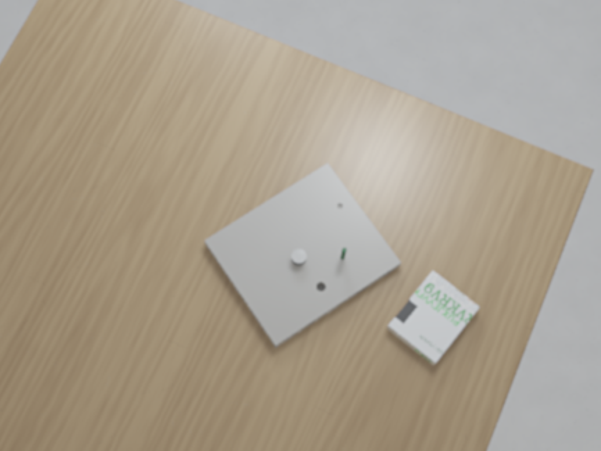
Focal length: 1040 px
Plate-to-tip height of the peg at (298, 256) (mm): 11 mm
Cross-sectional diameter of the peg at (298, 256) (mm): 15 mm
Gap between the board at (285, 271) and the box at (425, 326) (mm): 30 mm
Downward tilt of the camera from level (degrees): 72°
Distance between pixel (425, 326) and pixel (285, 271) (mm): 153 mm
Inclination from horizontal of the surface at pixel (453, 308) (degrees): 0°
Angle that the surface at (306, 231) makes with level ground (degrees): 0°
